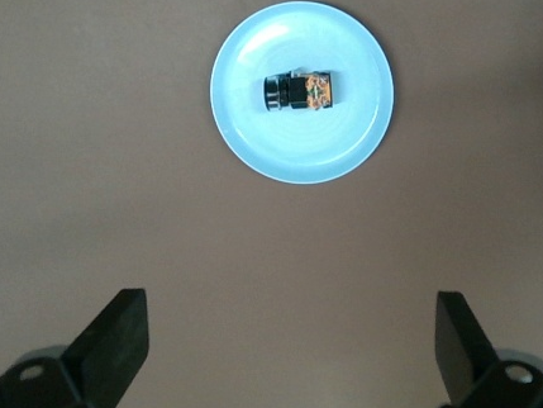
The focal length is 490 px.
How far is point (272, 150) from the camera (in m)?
0.52
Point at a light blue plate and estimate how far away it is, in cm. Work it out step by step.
Location: (295, 146)
Endpoints: (210, 92), (393, 92)
Apparent size = 393 - 210 = 183 px
Actual size ≈ 18.4 cm
Depth = focal length · actual size / apparent size = 490 · 18.4 / 183 = 49.3 cm
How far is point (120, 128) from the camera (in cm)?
53.2
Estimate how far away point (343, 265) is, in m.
0.55
